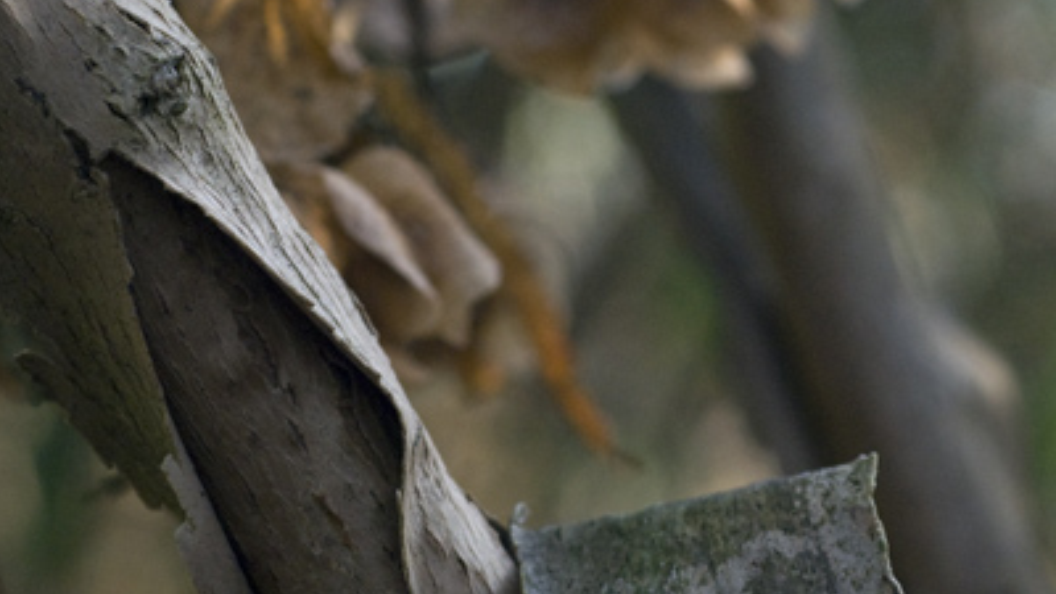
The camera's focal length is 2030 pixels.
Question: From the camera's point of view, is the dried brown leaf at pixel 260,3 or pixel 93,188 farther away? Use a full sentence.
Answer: Seen from the camera, of pixel 93,188 and the dried brown leaf at pixel 260,3 the further one is the dried brown leaf at pixel 260,3.

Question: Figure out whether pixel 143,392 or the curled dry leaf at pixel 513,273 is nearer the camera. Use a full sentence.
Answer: Of the curled dry leaf at pixel 513,273 and pixel 143,392, the camera is closer to pixel 143,392.

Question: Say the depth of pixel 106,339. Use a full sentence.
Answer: Pixel 106,339 has a depth from the camera of 13.0 cm.

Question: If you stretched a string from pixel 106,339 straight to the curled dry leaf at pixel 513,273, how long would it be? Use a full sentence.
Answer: In the real scene, pixel 106,339 and the curled dry leaf at pixel 513,273 are separated by 6.4 cm, point to point.

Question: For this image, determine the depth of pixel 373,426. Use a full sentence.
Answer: The camera is separated from pixel 373,426 by 13.2 cm.

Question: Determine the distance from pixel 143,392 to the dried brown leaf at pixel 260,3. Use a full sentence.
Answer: Measured point to point, pixel 143,392 and the dried brown leaf at pixel 260,3 are 5.2 cm apart.

